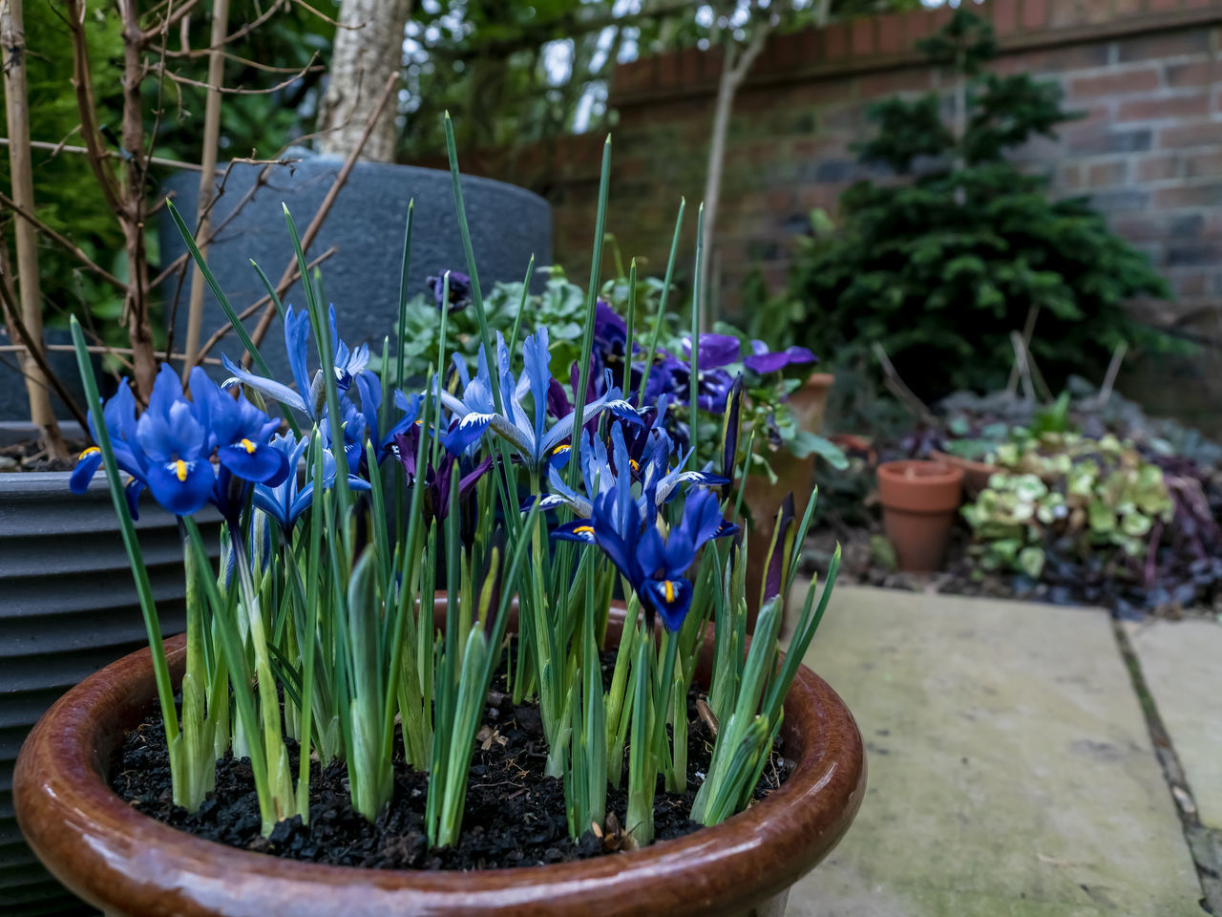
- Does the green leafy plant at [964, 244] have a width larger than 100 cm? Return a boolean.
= False
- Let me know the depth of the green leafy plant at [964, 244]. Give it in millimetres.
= 1871
